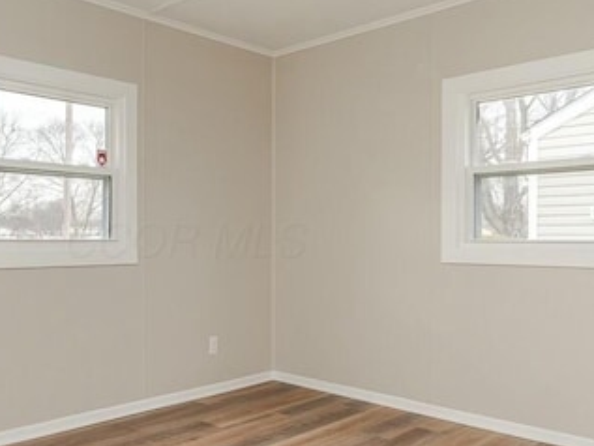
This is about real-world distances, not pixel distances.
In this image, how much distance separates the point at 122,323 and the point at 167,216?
83cm

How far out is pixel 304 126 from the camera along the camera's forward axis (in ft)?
16.2

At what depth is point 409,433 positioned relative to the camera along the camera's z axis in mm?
3846

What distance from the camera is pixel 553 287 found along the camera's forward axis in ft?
12.6

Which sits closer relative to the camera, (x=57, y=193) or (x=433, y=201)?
(x=57, y=193)

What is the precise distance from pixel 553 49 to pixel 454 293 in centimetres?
157

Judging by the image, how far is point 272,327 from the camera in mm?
5097

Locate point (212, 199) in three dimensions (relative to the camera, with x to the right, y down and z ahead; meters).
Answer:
(-0.66, -0.18, 4.57)

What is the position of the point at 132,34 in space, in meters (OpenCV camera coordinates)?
(-1.13, -1.28, 3.99)

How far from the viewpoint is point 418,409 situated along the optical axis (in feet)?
14.1

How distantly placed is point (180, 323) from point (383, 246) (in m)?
1.56

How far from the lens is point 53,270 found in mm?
3500

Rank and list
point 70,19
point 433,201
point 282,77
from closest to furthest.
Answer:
point 70,19
point 433,201
point 282,77

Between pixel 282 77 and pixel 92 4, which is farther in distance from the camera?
pixel 282 77

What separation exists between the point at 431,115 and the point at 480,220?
76cm

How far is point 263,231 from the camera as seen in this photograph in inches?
198

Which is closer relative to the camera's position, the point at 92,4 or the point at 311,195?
the point at 92,4

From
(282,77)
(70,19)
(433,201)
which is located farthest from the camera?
(282,77)

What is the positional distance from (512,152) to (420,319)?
4.02 feet

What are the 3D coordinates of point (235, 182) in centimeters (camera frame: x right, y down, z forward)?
(-50, -32, 475)

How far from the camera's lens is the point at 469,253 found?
13.6ft

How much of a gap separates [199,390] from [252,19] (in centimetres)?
273

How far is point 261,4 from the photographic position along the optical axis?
4.06 meters
